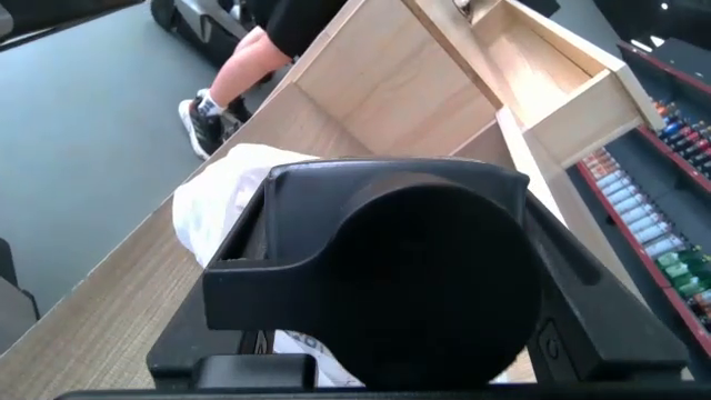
By my estimate, the spot at [109, 211] is 107.7 centimeters from the camera.
In camera coordinates, the spot at [448, 139] has a depth of 73.7 centimeters.
Checking the spot at [464, 111] against the spot at [144, 379], the one with less depth is the spot at [144, 379].
Between the spot at [387, 123] and the spot at [137, 76], the one lying at greater depth is the spot at [137, 76].
From the lens, the spot at [110, 39] is about 144.6 centimeters away.
